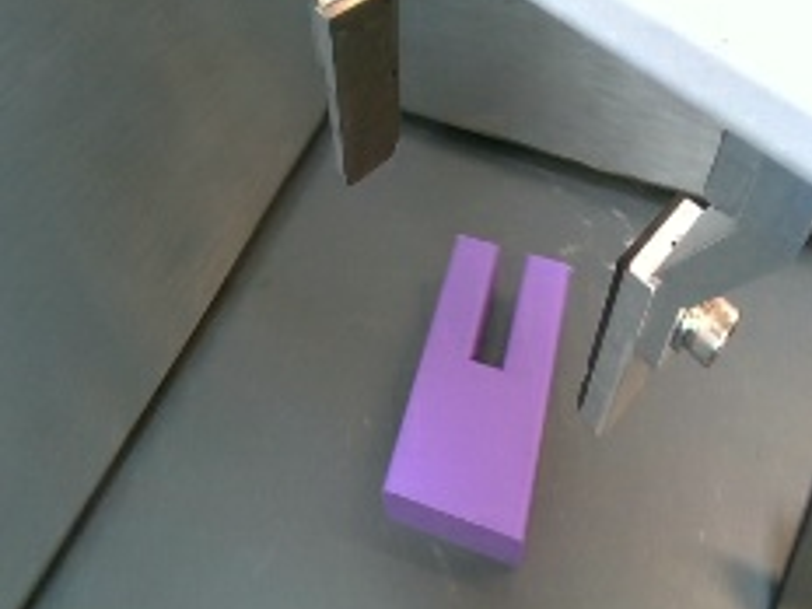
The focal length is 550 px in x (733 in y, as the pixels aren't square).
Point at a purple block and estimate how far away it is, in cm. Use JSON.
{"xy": [463, 460], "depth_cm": 20.1}
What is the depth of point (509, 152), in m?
0.306
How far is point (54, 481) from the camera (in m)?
0.203
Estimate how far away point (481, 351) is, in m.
0.247
